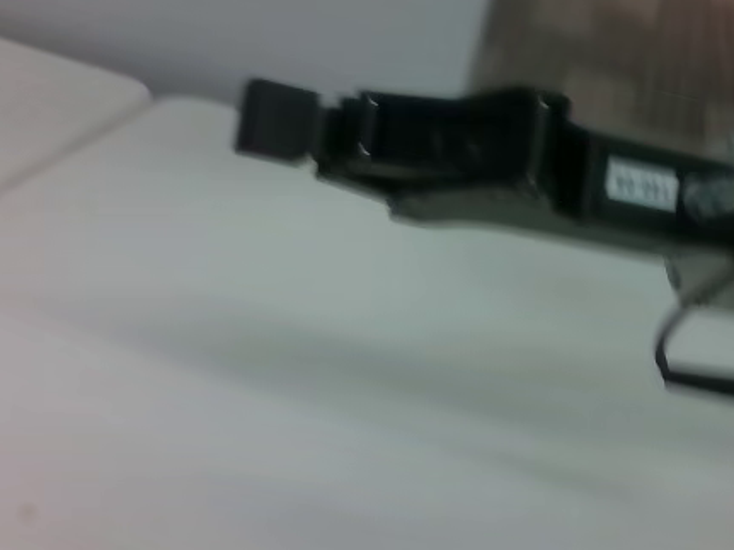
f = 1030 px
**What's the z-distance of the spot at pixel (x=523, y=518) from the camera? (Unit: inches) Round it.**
It's about 16 inches away.

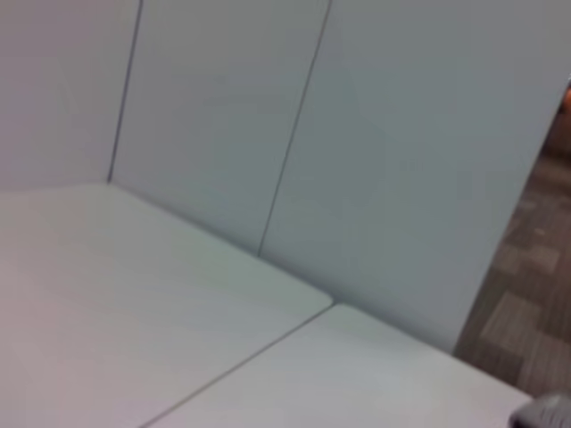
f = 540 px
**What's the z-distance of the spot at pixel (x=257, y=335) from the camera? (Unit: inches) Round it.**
It's about 30 inches away.

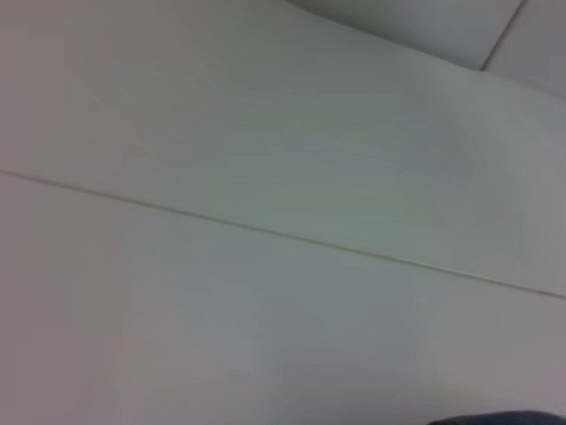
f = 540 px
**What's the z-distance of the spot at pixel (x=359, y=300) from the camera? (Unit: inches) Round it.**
It's about 13 inches away.

